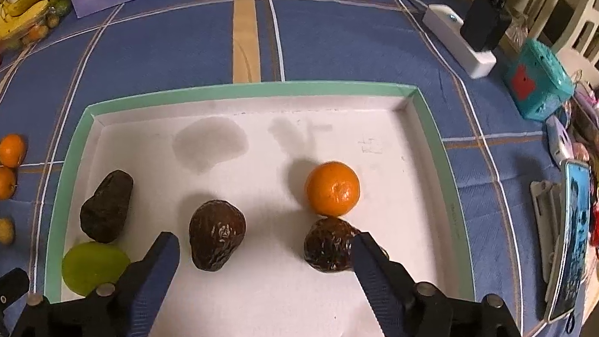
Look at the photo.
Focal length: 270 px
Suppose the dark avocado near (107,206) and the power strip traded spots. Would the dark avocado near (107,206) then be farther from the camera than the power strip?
yes

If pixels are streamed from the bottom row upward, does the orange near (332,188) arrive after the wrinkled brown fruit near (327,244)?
yes

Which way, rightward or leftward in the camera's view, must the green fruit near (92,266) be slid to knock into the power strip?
rightward

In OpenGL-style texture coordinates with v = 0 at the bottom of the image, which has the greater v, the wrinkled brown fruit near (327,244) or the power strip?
the power strip

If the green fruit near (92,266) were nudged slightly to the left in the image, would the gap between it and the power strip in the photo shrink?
no

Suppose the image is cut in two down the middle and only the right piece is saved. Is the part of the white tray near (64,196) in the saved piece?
no

